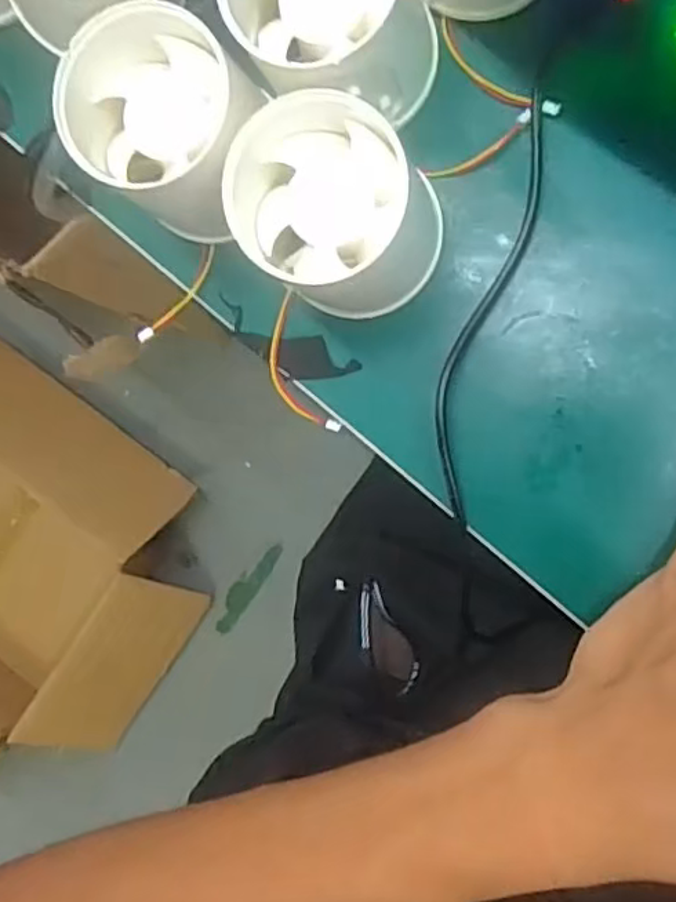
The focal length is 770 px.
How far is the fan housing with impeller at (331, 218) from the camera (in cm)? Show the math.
Opposite edges: (331, 89), (332, 316)
Physical size ≈ 6.9 cm
Size in pixels = √((332 − 331)² + (316 − 89)²) = 227 px
Distance = focal length × physical size / size in pixels = 770 × 6.9 / 227 = 23.4 cm
